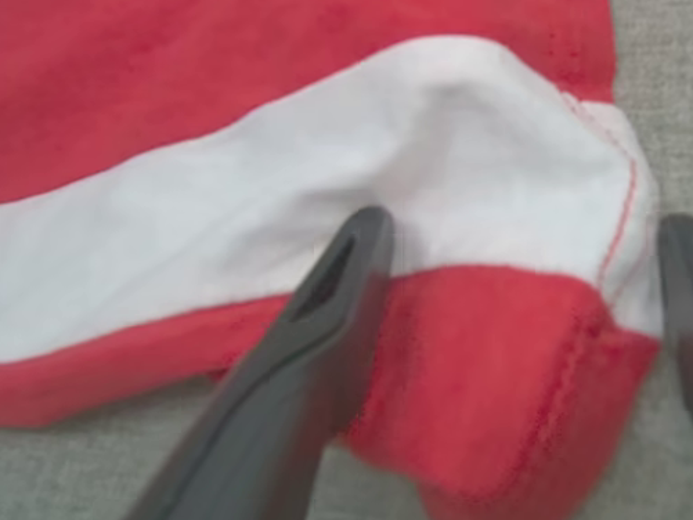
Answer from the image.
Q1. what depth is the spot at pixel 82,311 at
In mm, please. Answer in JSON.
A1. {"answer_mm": 126}

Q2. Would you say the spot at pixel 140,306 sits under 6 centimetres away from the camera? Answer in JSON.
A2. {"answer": false}

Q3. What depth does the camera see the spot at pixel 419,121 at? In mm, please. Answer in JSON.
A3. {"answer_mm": 96}

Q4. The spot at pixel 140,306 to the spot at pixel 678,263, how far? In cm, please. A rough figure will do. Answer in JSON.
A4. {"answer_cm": 8}

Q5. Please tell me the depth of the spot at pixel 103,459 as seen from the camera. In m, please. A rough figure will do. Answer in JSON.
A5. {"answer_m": 0.13}

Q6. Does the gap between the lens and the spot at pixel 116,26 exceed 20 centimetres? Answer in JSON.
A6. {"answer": false}

